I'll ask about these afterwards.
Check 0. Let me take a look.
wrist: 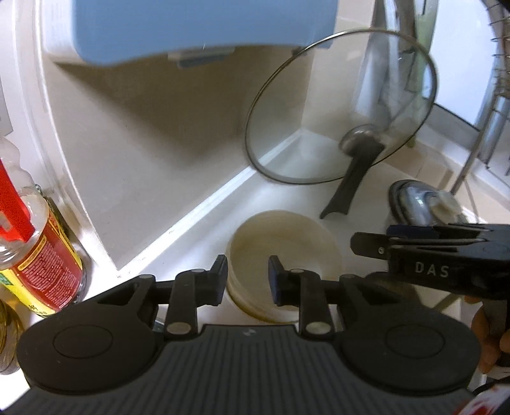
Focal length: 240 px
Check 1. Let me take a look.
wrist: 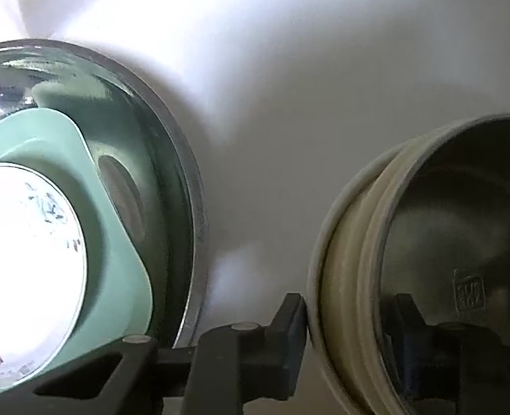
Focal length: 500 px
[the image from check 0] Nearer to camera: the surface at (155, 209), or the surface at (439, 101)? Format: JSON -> {"value": "surface at (155, 209)"}
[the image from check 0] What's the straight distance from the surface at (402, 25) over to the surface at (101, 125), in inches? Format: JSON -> {"value_in": 20.1}
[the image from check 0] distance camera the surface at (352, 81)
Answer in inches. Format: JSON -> {"value_in": 16.0}
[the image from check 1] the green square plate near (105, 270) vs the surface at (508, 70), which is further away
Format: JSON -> {"value": "surface at (508, 70)"}
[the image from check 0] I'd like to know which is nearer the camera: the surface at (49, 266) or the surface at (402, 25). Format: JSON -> {"value": "surface at (49, 266)"}
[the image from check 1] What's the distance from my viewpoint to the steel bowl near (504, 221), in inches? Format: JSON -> {"value_in": 6.9}
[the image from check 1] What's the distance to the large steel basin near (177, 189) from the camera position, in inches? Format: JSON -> {"value_in": 8.3}
